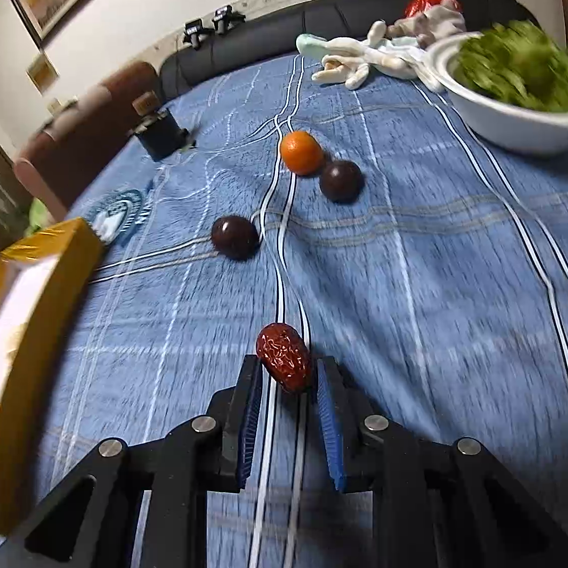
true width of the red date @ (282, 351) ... 0.7 in
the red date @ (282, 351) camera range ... 4.6 in
